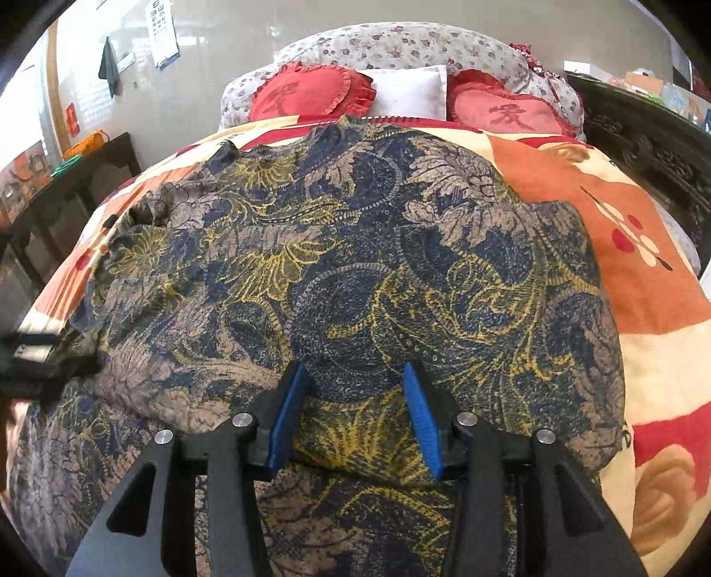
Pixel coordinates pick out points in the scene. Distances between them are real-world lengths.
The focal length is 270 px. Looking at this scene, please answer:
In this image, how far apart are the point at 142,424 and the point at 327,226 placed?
0.558 ft

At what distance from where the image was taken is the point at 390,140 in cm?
19.9

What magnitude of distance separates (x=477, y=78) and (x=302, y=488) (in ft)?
3.24

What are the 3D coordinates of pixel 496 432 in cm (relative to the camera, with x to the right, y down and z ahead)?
(4.2, 4.0, 6.7)

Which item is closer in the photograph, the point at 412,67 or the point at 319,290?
the point at 319,290

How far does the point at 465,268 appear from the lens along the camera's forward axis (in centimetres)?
13.5

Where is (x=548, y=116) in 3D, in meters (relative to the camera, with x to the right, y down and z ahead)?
(0.550, -0.522, 0.506)

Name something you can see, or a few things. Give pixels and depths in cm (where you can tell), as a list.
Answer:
- blanket (645, 266)
- white pillow (409, 93): 57.2 cm

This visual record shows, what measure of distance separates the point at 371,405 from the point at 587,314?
114 millimetres

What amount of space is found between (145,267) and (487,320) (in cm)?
28.4

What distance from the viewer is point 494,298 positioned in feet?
0.39

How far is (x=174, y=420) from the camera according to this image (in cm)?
10.6

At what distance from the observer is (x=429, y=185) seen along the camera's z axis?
17.5 centimetres

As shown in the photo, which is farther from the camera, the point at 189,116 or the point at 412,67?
the point at 189,116

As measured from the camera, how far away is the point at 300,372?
0.10m

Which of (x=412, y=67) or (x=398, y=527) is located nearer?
(x=398, y=527)

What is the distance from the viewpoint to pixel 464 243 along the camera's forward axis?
0.14 m

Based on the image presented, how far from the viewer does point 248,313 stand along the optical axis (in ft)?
0.49
